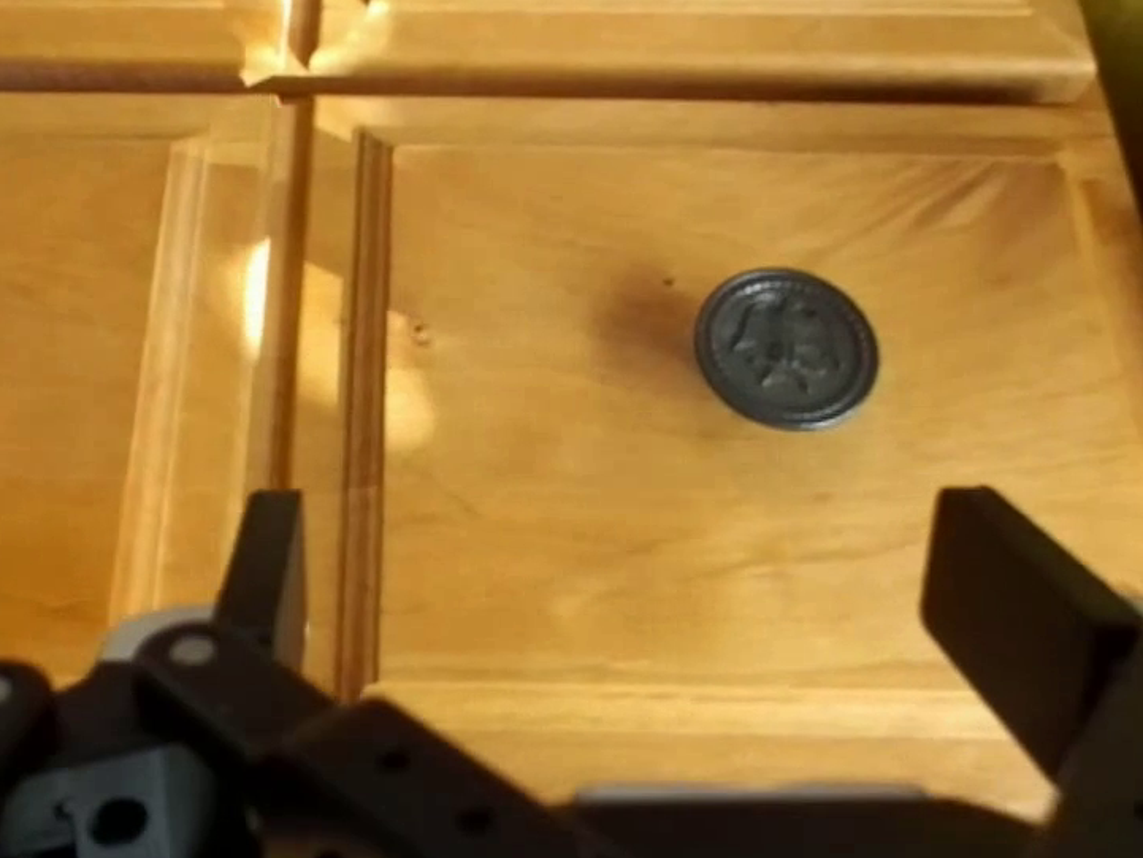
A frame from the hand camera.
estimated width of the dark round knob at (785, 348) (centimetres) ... 3.1
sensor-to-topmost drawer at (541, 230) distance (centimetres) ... 23.0
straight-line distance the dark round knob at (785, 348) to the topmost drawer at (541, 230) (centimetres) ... 5.5
